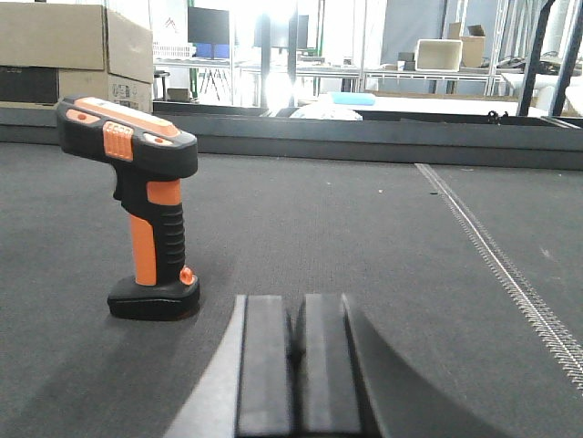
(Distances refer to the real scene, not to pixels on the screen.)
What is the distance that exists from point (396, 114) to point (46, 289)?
172.0 cm

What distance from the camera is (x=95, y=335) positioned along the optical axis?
0.366 m

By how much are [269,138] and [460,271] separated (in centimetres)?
56.5

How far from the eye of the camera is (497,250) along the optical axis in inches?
21.61

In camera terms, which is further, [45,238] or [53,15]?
[53,15]

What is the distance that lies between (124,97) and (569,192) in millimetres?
940

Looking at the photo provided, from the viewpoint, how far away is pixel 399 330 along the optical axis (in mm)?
385

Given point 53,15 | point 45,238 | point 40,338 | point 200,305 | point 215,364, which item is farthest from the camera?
point 53,15

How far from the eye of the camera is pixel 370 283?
1.513 ft

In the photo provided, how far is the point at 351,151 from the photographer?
0.957m

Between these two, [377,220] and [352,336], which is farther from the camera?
[377,220]

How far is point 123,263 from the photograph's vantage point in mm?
489

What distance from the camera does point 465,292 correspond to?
0.452m

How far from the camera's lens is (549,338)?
1.253 ft

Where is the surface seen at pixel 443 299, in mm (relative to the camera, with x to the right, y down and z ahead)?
(147, 92, 437)

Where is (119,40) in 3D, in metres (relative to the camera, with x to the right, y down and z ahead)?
(-0.379, -0.365, 1.017)

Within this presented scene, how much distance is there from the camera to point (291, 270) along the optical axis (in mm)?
481

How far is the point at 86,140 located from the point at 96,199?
0.384 metres

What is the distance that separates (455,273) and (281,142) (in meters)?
0.553

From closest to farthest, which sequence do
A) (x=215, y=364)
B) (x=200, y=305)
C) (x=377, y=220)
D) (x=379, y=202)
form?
(x=215, y=364), (x=200, y=305), (x=377, y=220), (x=379, y=202)

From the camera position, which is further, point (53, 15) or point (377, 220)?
point (53, 15)

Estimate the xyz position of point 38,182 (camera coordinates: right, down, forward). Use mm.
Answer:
(-418, -37, 760)

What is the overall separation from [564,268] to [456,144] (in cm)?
46.5
